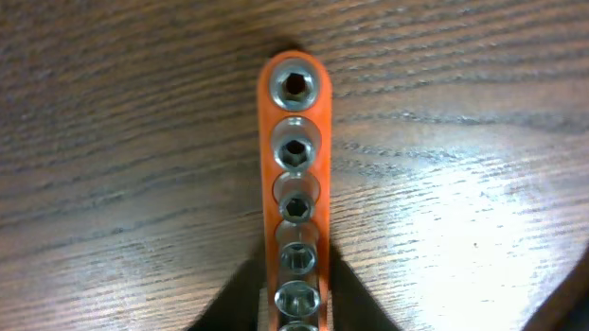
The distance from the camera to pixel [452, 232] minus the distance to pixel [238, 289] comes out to 2.1 centimeters.
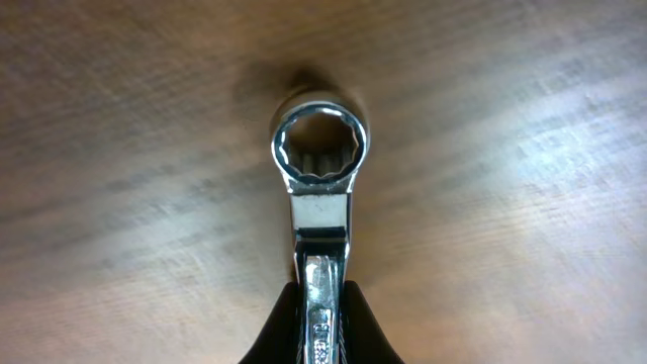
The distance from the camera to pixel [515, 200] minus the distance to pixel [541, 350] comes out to -4.3 centimeters.
